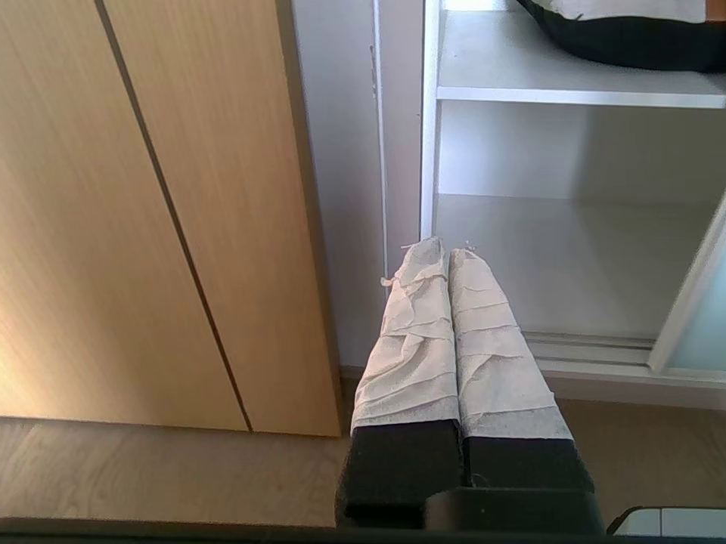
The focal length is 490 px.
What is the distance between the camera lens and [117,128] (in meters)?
0.449

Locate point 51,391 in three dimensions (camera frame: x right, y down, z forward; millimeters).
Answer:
(-451, 174, 733)

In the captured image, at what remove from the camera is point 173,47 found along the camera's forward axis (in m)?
0.407

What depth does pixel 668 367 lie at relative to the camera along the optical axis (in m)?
0.806

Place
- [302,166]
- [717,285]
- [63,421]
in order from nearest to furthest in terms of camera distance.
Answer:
[302,166] < [717,285] < [63,421]

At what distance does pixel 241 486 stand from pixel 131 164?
0.556 metres

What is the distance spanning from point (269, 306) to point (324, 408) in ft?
0.806

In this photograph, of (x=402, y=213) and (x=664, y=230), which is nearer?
(x=402, y=213)

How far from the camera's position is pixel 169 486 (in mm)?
810

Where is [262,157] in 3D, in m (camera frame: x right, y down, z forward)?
(-0.093, -0.106, 0.464)

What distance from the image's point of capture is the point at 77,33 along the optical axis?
1.316ft

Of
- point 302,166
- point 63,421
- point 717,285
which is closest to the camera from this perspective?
point 302,166

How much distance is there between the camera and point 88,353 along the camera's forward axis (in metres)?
0.653

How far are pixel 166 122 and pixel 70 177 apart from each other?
0.392 feet

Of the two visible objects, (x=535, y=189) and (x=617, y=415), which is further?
(x=535, y=189)

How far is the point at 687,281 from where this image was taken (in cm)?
66.9

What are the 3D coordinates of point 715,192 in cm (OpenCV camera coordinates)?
(83.5, -19.0, 110.0)

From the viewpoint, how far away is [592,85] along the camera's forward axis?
0.658m

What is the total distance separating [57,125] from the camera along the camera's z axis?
1.482ft

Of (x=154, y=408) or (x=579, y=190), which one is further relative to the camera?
(x=579, y=190)

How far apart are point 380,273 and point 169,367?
310mm

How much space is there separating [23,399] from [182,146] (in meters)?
0.541

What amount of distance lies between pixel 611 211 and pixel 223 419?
3.243 ft
